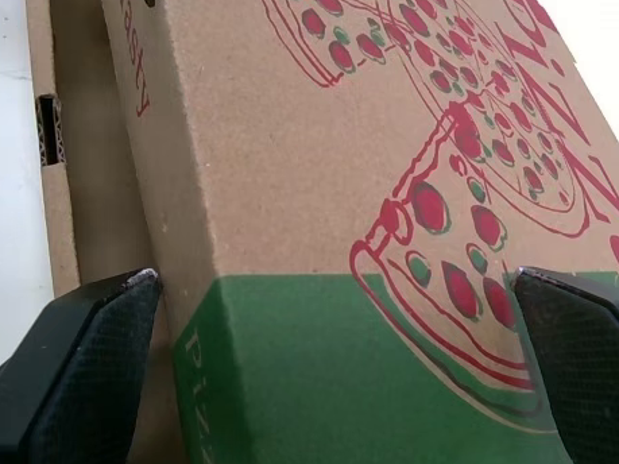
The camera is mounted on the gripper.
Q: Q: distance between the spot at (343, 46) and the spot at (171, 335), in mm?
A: Roughly 70 millimeters.
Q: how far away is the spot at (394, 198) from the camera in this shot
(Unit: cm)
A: Its depth is about 10.1 centimeters.
